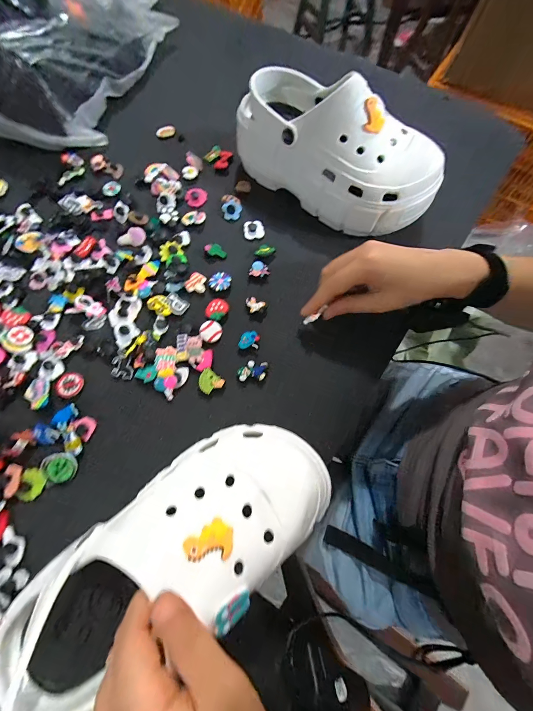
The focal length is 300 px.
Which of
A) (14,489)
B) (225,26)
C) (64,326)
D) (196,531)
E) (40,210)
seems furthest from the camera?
(225,26)

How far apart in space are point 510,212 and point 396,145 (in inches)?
50.02

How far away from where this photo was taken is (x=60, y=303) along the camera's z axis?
0.345 metres

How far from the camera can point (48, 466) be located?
286 mm

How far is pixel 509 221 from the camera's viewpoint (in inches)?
47.69

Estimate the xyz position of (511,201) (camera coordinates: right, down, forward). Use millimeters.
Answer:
(965, -605, 1171)

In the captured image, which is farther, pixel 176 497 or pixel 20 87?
pixel 20 87

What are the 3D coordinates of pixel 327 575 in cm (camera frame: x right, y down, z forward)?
(8.4, 30.6, 41.3)

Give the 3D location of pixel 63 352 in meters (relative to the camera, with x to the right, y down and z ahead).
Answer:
(-0.221, -0.003, 0.323)

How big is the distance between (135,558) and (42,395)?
21.2 centimetres

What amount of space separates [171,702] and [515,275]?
0.416 metres

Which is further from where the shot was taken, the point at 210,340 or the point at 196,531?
the point at 210,340

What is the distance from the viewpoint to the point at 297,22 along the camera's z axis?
1.617 metres

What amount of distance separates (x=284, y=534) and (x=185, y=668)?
0.275 ft

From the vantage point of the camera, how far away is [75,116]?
1.302 ft

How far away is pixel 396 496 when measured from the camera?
36.0 centimetres

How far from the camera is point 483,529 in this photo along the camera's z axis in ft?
0.783

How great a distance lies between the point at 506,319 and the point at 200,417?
353mm

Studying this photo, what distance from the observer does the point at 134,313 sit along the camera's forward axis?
0.340m

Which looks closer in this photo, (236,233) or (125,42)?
(236,233)

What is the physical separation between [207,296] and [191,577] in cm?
26.8

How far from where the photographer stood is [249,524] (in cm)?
20.3

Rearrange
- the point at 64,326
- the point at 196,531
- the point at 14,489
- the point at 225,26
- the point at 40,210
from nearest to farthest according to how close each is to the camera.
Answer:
1. the point at 196,531
2. the point at 14,489
3. the point at 64,326
4. the point at 40,210
5. the point at 225,26
